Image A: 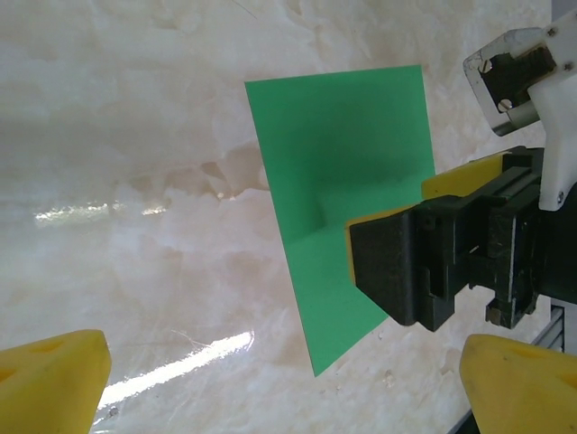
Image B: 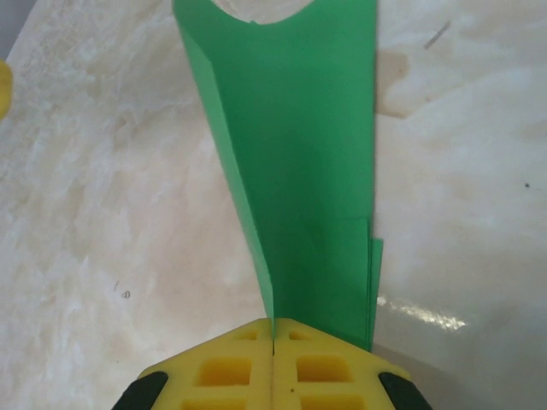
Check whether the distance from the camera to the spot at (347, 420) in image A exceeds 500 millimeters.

no

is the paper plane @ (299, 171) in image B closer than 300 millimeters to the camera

yes

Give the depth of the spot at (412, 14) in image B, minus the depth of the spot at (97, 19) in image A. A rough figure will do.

-27 millimeters

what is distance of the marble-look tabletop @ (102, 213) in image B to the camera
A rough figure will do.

182 millimeters

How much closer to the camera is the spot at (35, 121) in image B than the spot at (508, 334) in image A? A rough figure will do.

175 millimeters

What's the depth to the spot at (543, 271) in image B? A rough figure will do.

76 millimeters

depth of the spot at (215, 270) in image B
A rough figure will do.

127 millimeters

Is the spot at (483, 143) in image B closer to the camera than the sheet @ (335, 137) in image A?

yes

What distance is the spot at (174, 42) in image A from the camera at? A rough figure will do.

166 millimeters

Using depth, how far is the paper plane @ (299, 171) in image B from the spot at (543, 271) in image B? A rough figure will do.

72 millimeters

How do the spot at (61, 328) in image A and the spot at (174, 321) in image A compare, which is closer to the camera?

the spot at (61, 328) in image A

